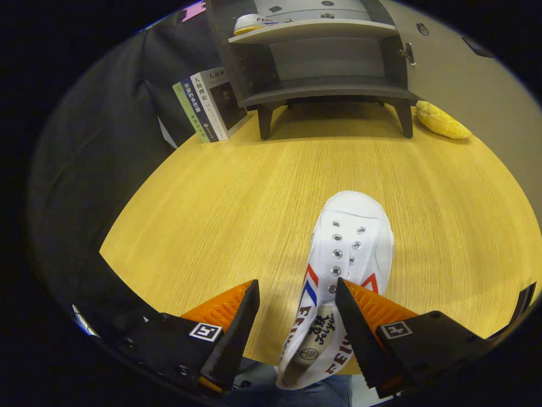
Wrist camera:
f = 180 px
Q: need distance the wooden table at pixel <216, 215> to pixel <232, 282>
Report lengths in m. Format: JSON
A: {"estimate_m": 0.121}
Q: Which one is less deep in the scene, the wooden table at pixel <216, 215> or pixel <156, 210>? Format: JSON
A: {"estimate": "wooden table at pixel <216, 215>"}
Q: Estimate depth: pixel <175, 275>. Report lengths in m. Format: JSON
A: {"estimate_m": 0.223}
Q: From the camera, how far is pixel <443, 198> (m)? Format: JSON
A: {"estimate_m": 0.159}
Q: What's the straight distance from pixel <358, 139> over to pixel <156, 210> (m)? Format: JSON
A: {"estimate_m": 0.433}
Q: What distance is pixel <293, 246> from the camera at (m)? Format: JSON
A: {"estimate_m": 0.197}
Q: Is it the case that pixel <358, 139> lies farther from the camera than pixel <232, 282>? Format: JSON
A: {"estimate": true}
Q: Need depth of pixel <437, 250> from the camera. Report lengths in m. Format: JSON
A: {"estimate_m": 0.129}
